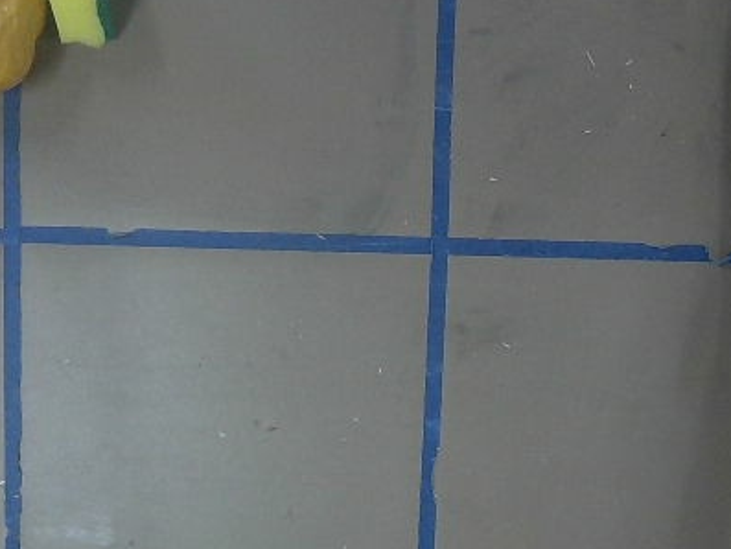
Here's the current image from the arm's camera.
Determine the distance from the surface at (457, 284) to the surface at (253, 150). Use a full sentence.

The segment joining the surface at (457, 284) and the surface at (253, 150) has a length of 138mm.

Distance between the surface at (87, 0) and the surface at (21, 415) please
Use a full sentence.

Measured point to point, the surface at (87, 0) and the surface at (21, 415) are 235mm apart.

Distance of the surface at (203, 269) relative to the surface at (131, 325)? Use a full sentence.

The segment joining the surface at (131, 325) and the surface at (203, 269) has a length of 53mm.

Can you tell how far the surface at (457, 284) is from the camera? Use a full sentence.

The camera is separated from the surface at (457, 284) by 486mm.

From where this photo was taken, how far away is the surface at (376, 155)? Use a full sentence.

The distance from the camera to the surface at (376, 155) is 482mm.

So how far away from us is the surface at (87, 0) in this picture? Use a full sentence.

From the viewpoint of this photo, the surface at (87, 0) is 446mm away.

